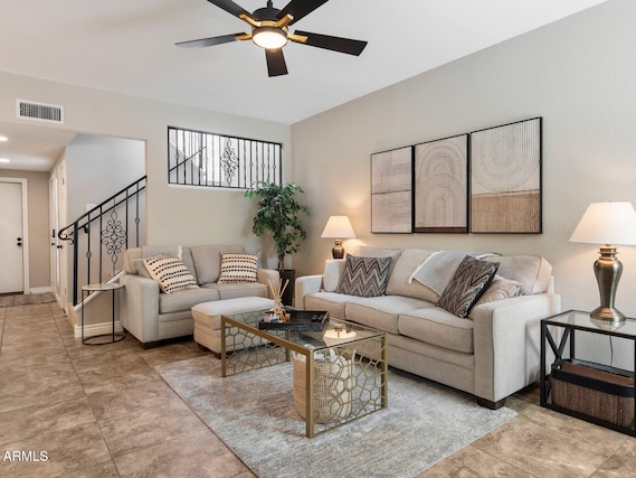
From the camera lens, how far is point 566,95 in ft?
9.46

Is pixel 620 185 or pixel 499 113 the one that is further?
pixel 499 113

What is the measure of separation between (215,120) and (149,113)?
815 mm

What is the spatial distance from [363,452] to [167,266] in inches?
114

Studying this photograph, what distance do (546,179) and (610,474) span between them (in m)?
1.99

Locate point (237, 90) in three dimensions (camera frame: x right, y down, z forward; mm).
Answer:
(-884, -1636, 4392)

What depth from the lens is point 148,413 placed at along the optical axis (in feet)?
7.97

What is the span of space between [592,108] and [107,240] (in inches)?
216

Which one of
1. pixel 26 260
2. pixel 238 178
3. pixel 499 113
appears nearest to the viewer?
pixel 499 113

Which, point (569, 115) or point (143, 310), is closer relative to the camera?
point (569, 115)

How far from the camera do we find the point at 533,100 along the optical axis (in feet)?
10.1

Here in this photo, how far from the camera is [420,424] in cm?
222

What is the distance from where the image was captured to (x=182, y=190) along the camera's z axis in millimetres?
4946

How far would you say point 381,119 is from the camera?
14.3 ft

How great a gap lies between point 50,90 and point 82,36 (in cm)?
128

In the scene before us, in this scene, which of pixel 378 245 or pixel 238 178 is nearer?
pixel 378 245

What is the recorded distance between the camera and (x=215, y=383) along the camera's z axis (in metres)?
2.87

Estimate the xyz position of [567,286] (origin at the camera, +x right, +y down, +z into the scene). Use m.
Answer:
(1.83, 0.35, 2.89)

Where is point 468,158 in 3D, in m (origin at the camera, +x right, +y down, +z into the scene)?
(1.34, -0.71, 3.50)

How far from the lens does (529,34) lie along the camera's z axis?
3.07 metres

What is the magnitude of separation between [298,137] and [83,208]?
2.99 m

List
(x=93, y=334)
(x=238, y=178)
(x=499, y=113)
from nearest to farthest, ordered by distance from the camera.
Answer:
(x=499, y=113), (x=93, y=334), (x=238, y=178)

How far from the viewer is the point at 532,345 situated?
8.54 ft
